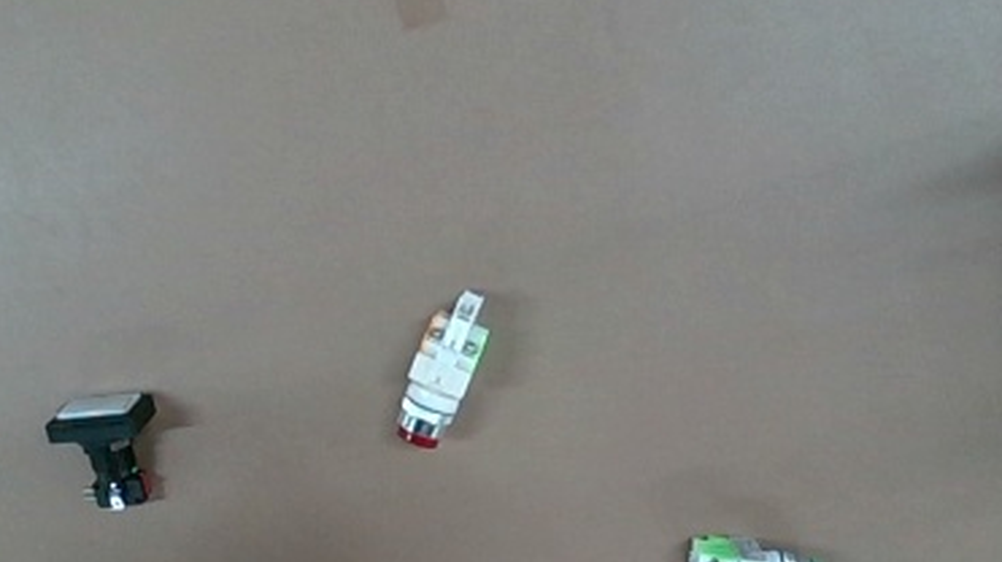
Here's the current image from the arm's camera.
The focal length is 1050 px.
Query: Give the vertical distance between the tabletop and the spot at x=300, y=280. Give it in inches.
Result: Its height is 0.0in.
